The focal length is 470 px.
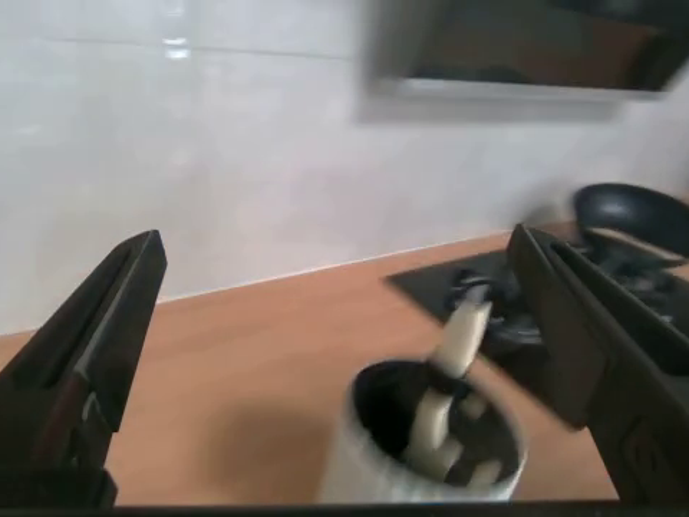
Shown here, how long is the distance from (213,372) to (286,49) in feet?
1.64

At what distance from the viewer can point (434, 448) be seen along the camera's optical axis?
1.248 ft

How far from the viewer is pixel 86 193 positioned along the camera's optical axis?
0.64 metres

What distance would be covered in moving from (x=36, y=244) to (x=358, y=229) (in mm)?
616

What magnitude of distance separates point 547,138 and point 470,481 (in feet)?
3.55

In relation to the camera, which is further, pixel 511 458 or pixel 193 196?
pixel 193 196

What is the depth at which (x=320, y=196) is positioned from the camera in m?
0.91

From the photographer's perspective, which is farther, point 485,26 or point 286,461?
point 485,26

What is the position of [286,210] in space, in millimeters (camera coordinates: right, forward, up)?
(-111, 875, 90)

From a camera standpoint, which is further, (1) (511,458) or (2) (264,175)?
(2) (264,175)

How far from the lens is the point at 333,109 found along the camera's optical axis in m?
0.83

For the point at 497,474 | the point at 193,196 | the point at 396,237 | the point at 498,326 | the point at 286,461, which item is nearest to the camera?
the point at 497,474

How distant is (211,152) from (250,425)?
416 mm

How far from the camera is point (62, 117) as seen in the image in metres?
0.58

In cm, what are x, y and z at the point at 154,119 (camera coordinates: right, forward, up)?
(-27.2, 64.8, 19.8)

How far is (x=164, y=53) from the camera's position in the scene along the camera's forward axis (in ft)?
2.01

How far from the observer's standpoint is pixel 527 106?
1.13 m

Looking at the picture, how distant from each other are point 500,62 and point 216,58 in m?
0.45

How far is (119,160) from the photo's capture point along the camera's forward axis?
0.65 m

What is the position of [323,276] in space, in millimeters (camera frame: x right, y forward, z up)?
(-45, 969, -37)

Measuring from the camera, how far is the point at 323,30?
0.74 metres

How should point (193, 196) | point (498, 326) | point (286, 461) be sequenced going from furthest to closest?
point (498, 326) → point (193, 196) → point (286, 461)

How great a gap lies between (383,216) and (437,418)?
707 mm
